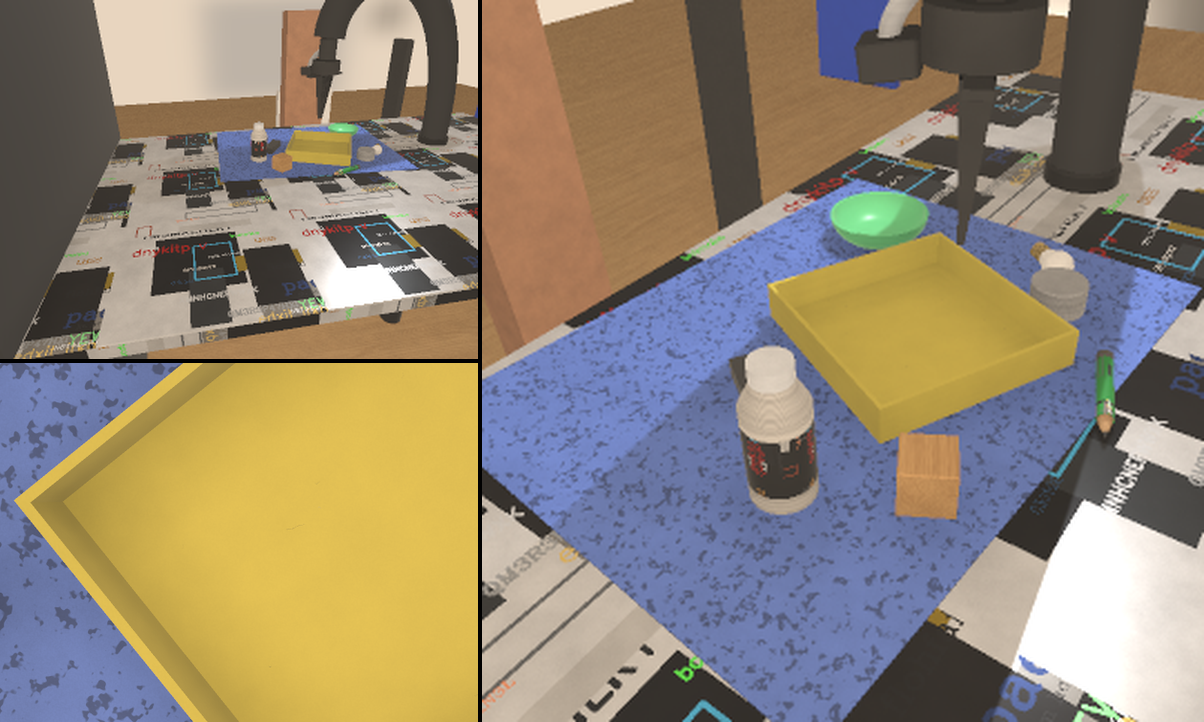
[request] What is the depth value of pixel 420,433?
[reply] 23 centimetres
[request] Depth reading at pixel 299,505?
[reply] 23 centimetres
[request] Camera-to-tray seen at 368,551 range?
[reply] 23 centimetres
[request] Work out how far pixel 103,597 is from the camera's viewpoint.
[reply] 21 centimetres
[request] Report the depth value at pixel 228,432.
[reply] 23 centimetres
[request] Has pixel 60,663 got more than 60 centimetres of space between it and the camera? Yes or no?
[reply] no
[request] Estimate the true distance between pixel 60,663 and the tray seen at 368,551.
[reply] 13 centimetres
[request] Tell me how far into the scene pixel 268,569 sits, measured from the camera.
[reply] 23 centimetres
